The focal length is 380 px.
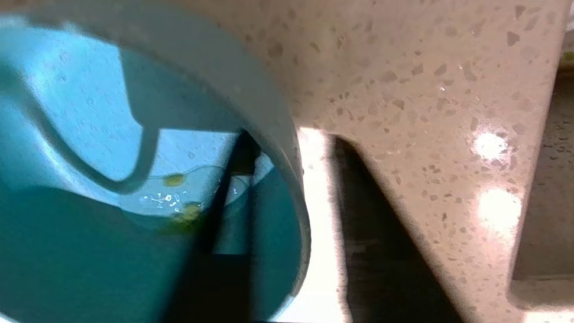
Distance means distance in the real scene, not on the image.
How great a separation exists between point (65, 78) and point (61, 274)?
81mm

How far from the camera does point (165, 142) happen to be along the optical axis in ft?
0.479

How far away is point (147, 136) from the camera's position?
146 mm

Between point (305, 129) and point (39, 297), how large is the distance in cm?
12.3

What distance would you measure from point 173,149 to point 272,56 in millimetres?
57

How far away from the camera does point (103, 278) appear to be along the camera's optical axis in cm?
15.8

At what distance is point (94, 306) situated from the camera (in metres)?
0.149

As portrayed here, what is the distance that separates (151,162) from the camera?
0.153m

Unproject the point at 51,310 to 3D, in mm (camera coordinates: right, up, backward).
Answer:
(-92, -59, -142)

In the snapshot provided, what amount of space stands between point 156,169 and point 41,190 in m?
0.053

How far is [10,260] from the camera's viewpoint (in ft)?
0.468

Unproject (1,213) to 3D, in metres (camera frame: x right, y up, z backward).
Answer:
(-0.115, -0.021, -0.144)

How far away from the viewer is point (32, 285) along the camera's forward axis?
144 mm

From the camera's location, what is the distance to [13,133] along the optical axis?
0.459ft

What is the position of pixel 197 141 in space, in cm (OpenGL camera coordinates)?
(-3.4, 0.8, -14.3)

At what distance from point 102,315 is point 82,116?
0.260 ft

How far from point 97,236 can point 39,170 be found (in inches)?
1.47

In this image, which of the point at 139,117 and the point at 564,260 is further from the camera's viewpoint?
the point at 564,260

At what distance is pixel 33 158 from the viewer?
5.86 inches
